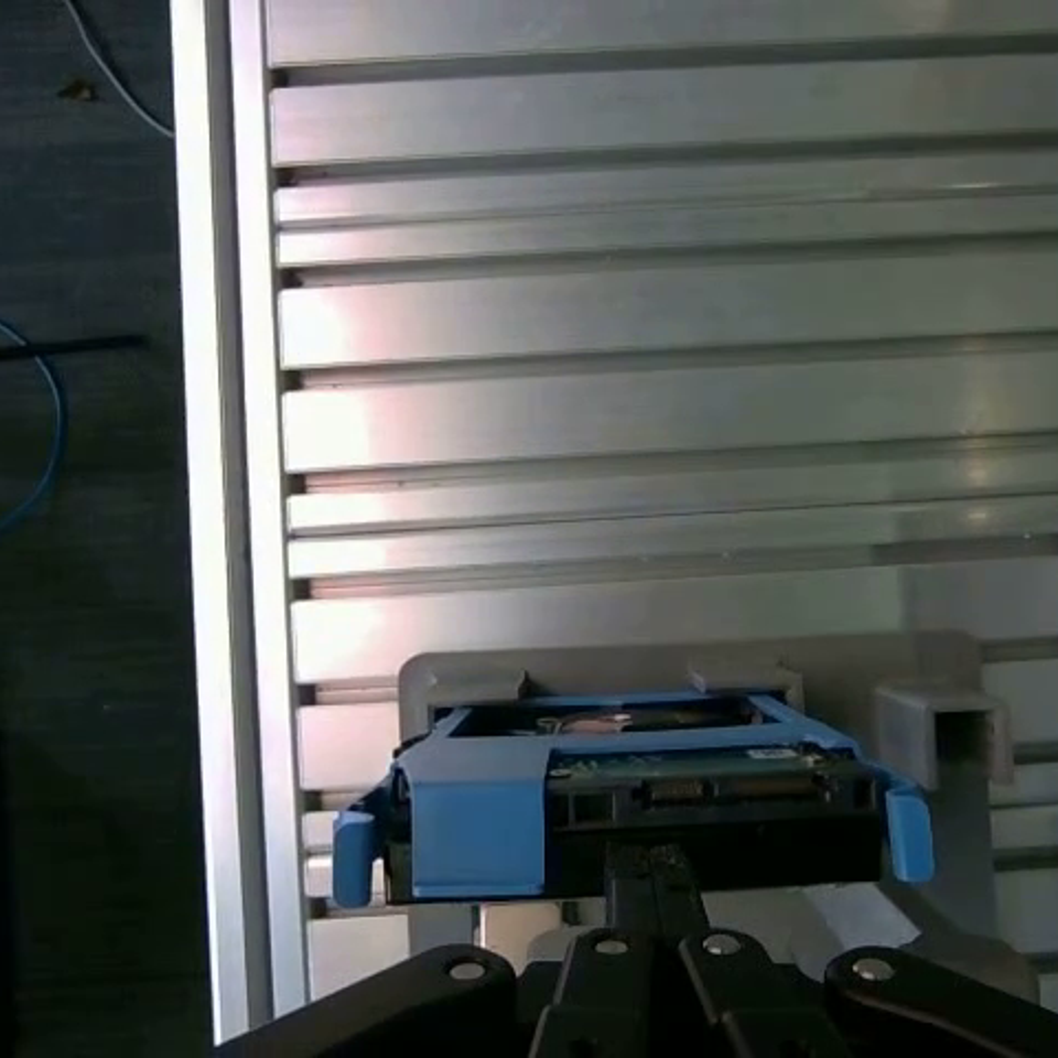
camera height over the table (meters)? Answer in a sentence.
It's 0.330 metres up.
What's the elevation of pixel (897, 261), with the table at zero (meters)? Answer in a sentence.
It's 0.000 metres up.
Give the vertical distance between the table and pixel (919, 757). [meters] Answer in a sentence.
It's 0.040 metres up.
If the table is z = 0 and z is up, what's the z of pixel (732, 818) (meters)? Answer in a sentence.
Its height is 0.154 metres.
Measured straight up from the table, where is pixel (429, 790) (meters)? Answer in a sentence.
Its height is 0.158 metres.
